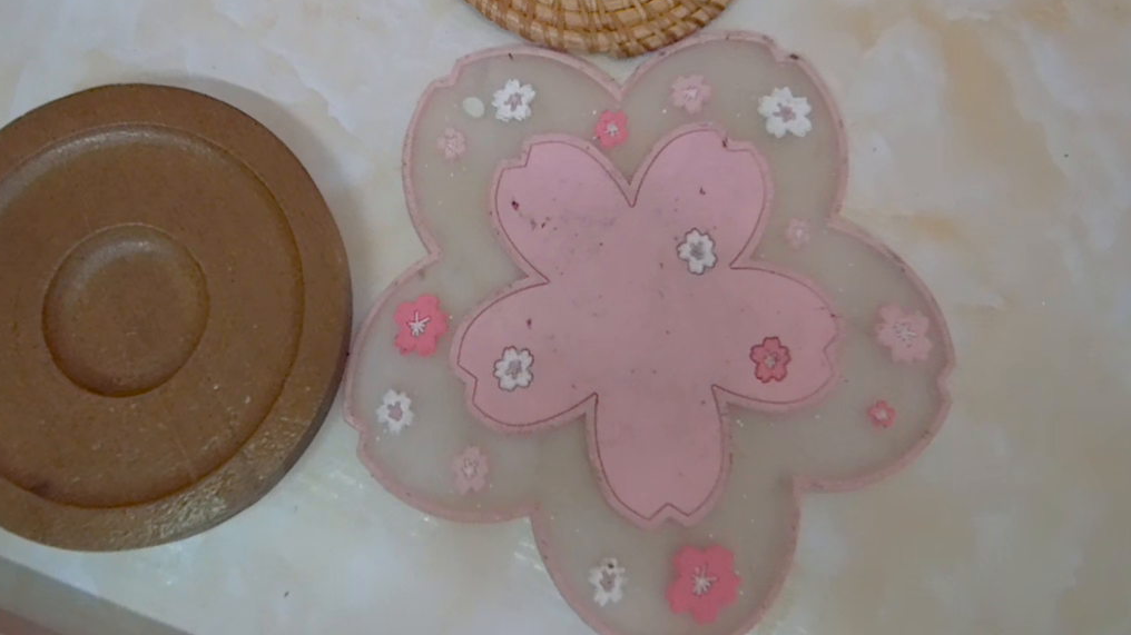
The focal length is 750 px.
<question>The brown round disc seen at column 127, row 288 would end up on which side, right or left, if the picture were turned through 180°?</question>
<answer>right</answer>
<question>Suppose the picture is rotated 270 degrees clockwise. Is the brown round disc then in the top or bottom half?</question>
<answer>bottom</answer>
